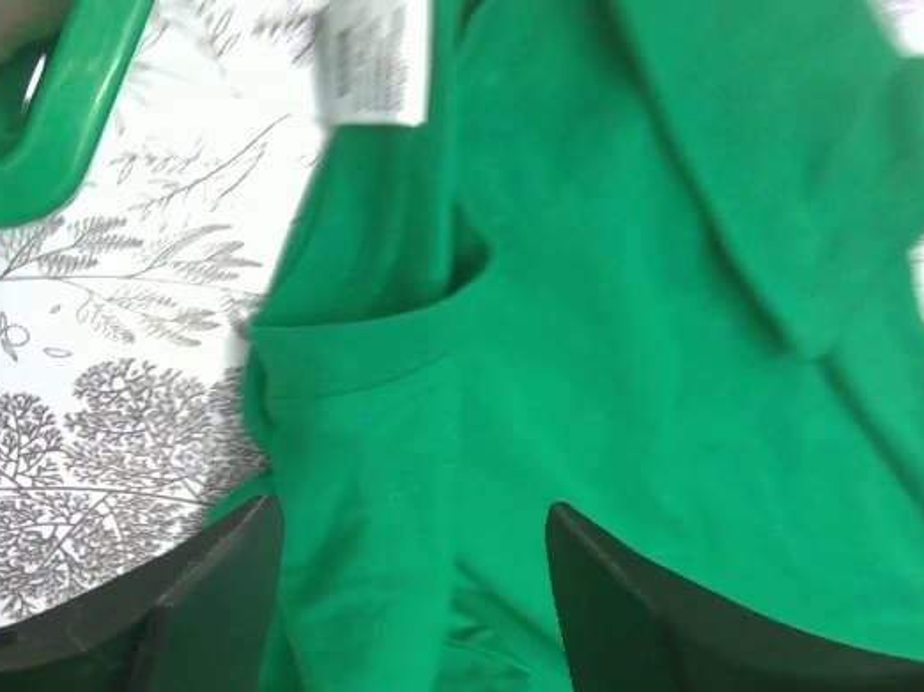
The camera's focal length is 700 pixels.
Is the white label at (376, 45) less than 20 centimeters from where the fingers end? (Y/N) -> Y.
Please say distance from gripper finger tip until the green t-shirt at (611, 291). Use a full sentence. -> The separation between the fingertips and the green t-shirt at (611, 291) measures 13.7 centimeters.
